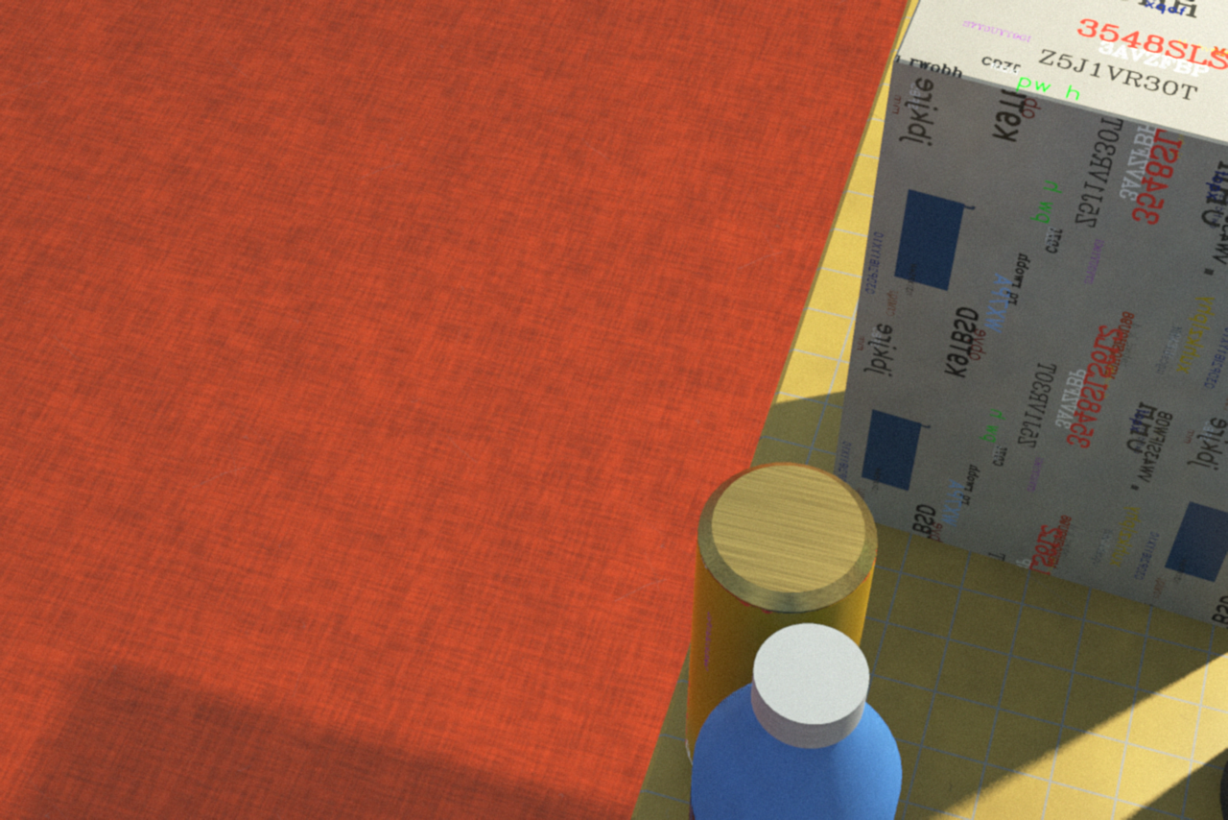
depth check: the surface at [849, 271] vs the surface at [922, 310], which is farther
The surface at [849, 271]
Give me the depth of the surface at [886, 258].
0.667 m
Estimate how far from the lens the surface at [1071, 125] is.
0.597 m
